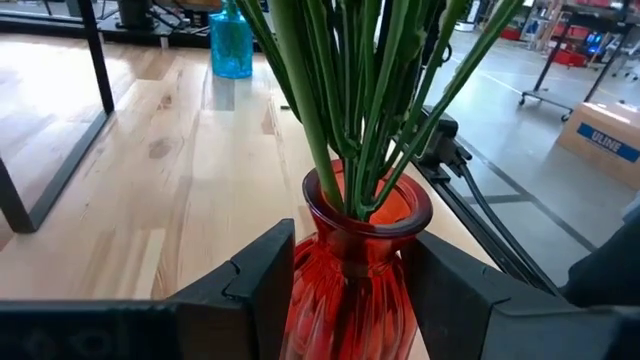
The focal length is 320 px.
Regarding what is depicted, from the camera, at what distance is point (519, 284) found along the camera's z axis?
0.066 metres

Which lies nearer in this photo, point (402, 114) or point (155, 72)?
point (402, 114)

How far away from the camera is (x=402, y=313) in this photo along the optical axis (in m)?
0.100

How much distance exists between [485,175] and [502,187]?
0.482 feet

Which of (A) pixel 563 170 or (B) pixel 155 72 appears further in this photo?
(A) pixel 563 170

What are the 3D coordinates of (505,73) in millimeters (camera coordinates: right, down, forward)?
(2358, -1401, 4125)

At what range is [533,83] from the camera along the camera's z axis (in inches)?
152.68

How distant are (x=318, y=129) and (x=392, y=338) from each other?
68 mm

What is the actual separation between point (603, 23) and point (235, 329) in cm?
472.6

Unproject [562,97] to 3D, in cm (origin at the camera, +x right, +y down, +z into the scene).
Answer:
(257.4, -91.0, 342.8)

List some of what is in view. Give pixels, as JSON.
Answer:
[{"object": "red ribbed glass vase", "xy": [352, 299]}]

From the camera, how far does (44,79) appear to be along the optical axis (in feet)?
1.318

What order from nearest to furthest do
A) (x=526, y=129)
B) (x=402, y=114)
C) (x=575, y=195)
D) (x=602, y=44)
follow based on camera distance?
(x=402, y=114) < (x=575, y=195) < (x=526, y=129) < (x=602, y=44)

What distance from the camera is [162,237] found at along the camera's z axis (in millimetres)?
209

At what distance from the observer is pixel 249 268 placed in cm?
7.1

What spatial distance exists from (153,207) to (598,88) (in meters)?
4.621

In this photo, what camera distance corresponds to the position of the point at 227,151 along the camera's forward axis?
31.1cm

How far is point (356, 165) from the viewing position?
87 millimetres
